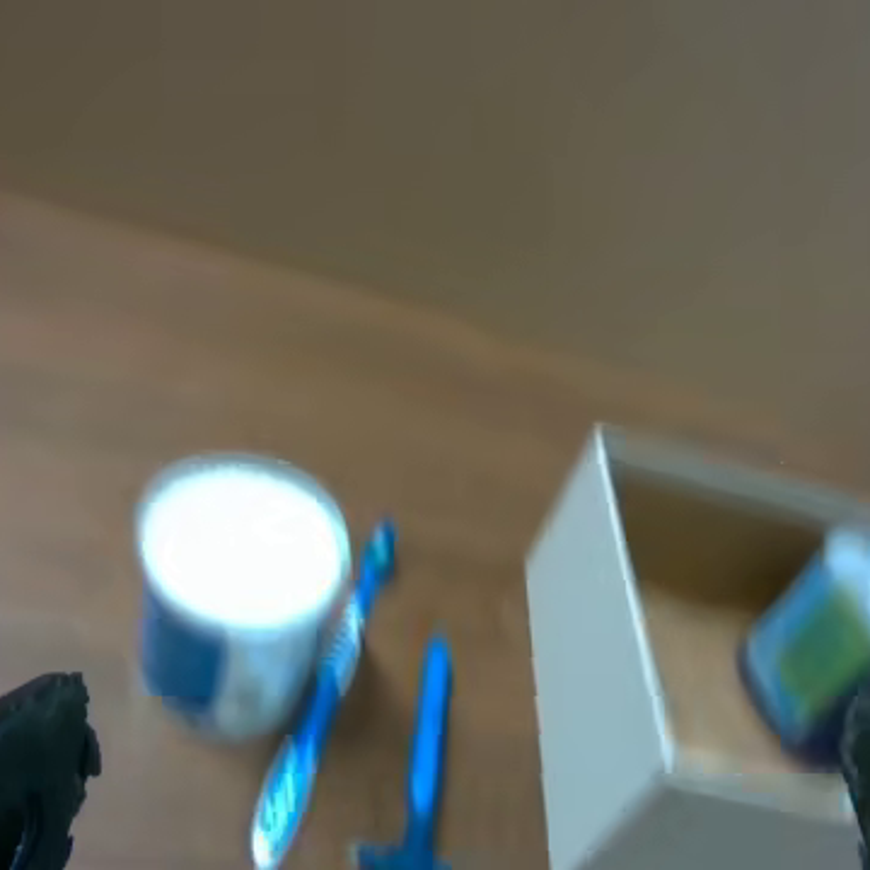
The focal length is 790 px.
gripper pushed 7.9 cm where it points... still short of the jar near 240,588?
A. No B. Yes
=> B.
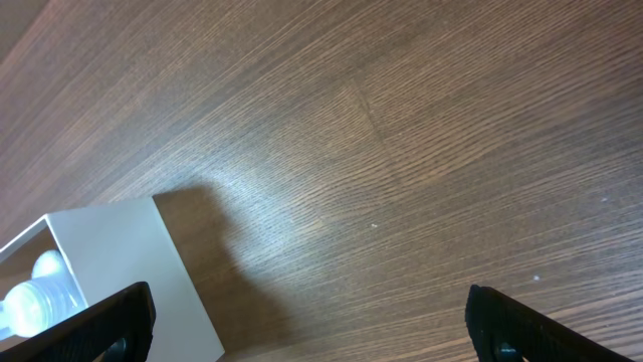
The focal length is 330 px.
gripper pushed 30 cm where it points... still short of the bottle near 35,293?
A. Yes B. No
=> B.
